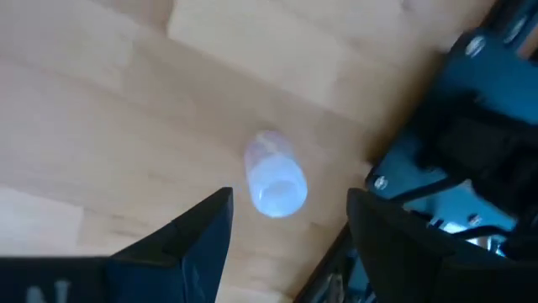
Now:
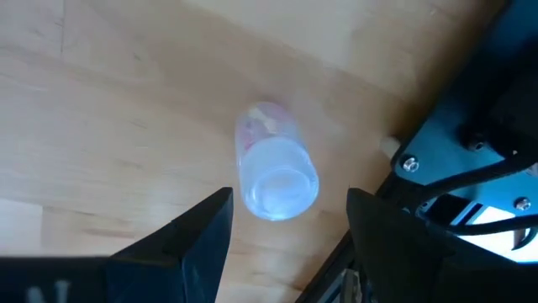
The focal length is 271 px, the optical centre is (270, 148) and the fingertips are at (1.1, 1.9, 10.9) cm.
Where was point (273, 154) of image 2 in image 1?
[275, 167]
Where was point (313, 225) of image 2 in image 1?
[305, 236]
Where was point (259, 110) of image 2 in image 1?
[262, 136]
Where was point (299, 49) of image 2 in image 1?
[296, 93]
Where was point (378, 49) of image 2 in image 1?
[355, 94]
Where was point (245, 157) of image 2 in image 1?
[254, 170]
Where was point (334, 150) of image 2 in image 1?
[322, 170]
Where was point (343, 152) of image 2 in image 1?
[328, 172]
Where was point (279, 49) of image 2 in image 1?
[281, 92]
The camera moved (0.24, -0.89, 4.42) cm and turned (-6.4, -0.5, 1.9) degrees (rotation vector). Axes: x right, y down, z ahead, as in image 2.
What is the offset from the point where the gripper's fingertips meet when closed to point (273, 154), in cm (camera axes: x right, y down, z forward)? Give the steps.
Same point in image 1: (275, 167)
Lens distortion: small
Corrected for the turn = (275, 167) rotated by (6.4, 0.5, -1.9) degrees = (277, 136)
Disparity in y = 136 - 154 = -18 px
Pixels from centre = 136 - 148 = -12 px
Depth = (focal length * move down - pixels from centre * move ahead) / disparity = (271 * (-0.89) - (-12) * 4.42) / (-18) = (-241.19 - (-53.04)) / (-18) = -188.15 / (-18) = 10.5 cm
Right of the camera = (x - centre x) * depth / focal length = (273 - 270) * 10.5 / 271 = 0.1 cm
Down from the camera = (y - centre y) * depth / focal length = (154 - 148) * 10.5 / 271 = 0.2 cm
Offset = (right, down, depth) - fingertips = (0.1, 0.2, 10.5) - (1.1, 1.9, 10.9) = (-1.0, -1.7, -0.4) cm
Between the fingers? maybe
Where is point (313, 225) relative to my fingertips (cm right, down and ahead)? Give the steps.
Same point in image 1: (305, 236)
Lens distortion: small
Corrected for the turn = (305, 236) rotated by (6.4, 0.5, -1.9) degrees = (309, 202)
Disparity in y = 202 - 225 = -23 px
Pixels from centre = 202 - 148 = 54 px
Depth = (focal length * move down - pixels from centre * move ahead) / disparity = (271 * (-0.89) - 54 * 4.42) / (-23) = (-241.19 - 238.68) / (-23) = -479.87 / (-23) = 20.9 cm
Right of the camera = (x - centre x) * depth / focal length = (313 - 270) * 20.9 / 271 = 3.3 cm
Down from the camera = (y - centre y) * depth / focal length = (225 - 148) * 20.9 / 271 = 5.9 cm
Offset = (right, down, depth) - fingertips = (3.3, 5.9, 20.9) - (1.1, 1.9, 10.9) = (2.2, 4.0, 10.0) cm
Between the fingers? no
